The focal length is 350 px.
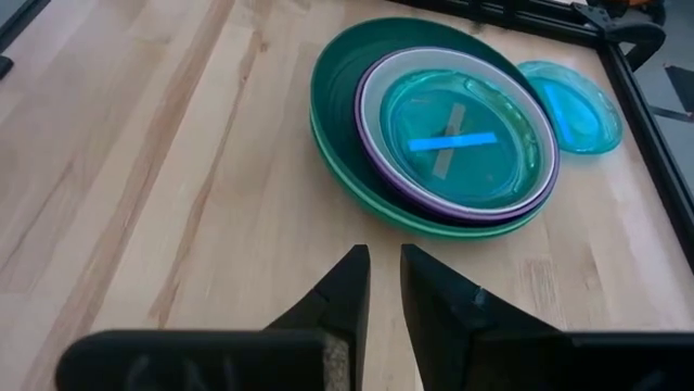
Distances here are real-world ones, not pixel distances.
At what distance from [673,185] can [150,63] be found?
1.964 ft

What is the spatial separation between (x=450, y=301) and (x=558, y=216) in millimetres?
359

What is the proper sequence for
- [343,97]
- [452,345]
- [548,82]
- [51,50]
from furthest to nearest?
[548,82] > [51,50] > [343,97] > [452,345]

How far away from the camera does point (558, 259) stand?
33.9 centimetres

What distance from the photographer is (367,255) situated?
9.5cm

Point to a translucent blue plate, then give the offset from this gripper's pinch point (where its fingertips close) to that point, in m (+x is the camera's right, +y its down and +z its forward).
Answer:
[461, 135], offset (0.096, -0.078, 0.223)

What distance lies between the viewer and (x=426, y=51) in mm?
351

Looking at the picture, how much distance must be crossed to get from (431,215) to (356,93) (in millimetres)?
124

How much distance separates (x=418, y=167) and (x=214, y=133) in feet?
0.648

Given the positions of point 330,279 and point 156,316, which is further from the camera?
point 156,316

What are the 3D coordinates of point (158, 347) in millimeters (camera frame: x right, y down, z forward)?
(-19, 15, 35)

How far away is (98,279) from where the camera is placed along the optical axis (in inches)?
10.09

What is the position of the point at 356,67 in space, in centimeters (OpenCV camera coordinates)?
(0.7, -12.6, 33.8)

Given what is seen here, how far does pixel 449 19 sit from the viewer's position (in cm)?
51.1

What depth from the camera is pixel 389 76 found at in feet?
1.080

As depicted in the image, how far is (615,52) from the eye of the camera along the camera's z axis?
52.0 cm

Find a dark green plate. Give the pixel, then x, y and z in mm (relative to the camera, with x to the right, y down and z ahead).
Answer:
(337,87), at (-10, -101, 320)

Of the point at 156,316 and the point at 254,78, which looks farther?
the point at 254,78

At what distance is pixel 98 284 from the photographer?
25.5 centimetres
